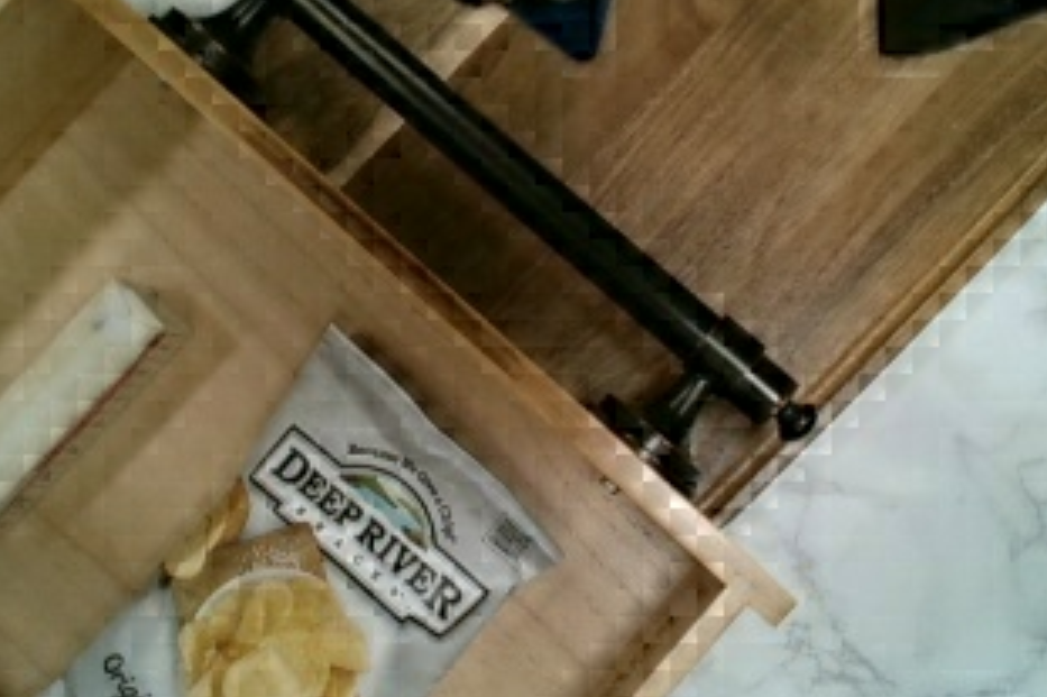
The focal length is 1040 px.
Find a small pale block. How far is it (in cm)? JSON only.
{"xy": [45, 412], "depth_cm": 41.5}
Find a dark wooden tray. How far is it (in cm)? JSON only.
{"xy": [819, 170], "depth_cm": 45.1}
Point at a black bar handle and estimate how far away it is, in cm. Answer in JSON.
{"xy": [516, 196], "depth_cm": 38.7}
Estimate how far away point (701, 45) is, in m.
0.460
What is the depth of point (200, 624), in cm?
39.2
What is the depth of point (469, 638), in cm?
40.1
